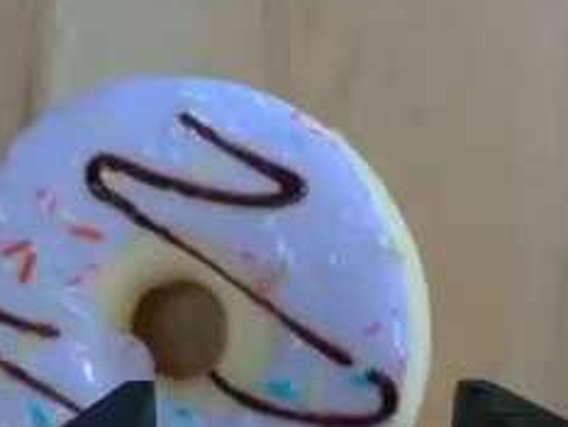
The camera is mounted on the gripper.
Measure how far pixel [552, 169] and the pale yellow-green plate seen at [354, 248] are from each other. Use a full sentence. I can't tell, because I don't see any pale yellow-green plate.
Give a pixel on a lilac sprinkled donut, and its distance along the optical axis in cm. [176, 330], 12.6 centimetres
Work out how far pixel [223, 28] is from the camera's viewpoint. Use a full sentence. The camera sees pixel [223, 28] at a depth of 15.2 centimetres.
